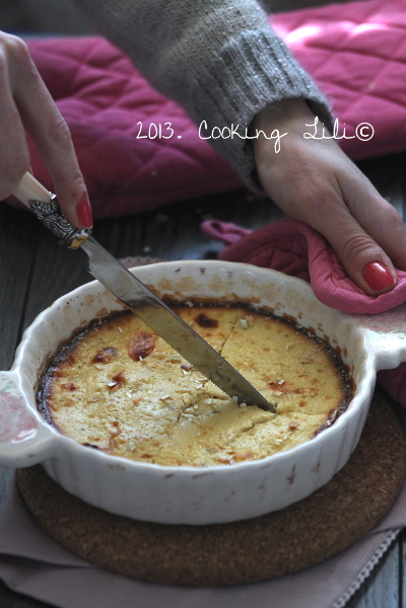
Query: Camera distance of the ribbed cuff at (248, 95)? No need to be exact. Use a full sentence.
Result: The camera is separated from the ribbed cuff at (248, 95) by 31 inches.
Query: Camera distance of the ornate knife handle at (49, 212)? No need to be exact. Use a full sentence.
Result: The camera is separated from the ornate knife handle at (49, 212) by 26 inches.
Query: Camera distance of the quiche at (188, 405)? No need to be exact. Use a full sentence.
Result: The camera is separated from the quiche at (188, 405) by 26 inches.
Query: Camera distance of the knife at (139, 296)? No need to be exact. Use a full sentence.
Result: The camera is separated from the knife at (139, 296) by 26 inches.
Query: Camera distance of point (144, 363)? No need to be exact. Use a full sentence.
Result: The camera is separated from point (144, 363) by 28 inches.
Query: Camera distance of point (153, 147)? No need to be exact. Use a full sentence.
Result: The camera is separated from point (153, 147) by 36 inches.
